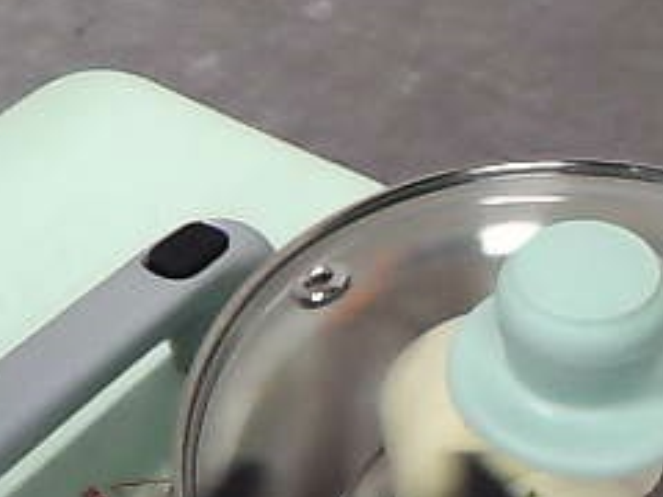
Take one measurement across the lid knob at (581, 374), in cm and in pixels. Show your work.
Real span ≈ 4.3 cm
Edges: (515, 253), (634, 472)
Span in the image = √((634 - 515)² + (472 - 253)²) = 249 px
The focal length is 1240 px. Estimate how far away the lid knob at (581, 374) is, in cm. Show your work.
Distance from the camera = focal length × real span / span in the image = 1240 × 4.3 / 249 = 21.4 cm
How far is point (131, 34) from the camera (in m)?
0.628
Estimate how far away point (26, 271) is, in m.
0.370
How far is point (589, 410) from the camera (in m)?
0.220
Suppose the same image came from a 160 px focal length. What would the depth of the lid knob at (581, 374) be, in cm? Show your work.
Distance from the camera = focal length × real span / span in the image = 160 × 4.3 / 249 = 2.8 cm
